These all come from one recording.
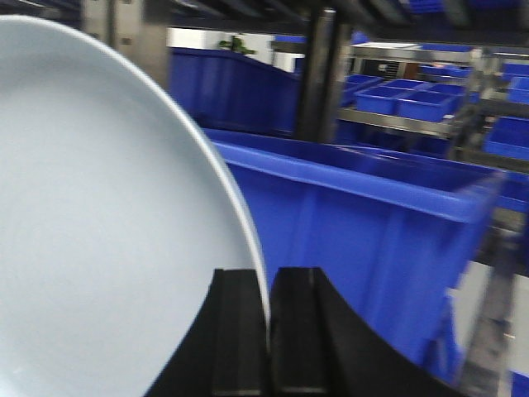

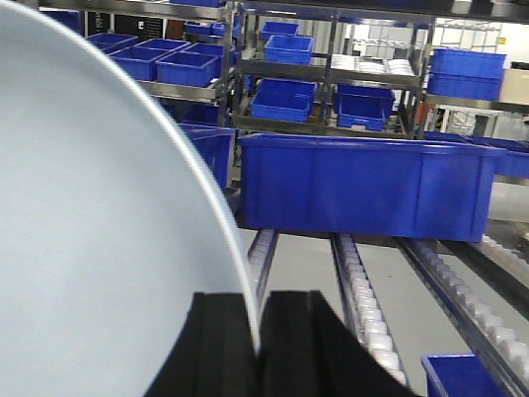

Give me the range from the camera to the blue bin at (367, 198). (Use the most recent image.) About 90.6 cm from the camera.
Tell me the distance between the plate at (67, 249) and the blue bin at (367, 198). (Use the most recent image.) roughly 79.1 cm
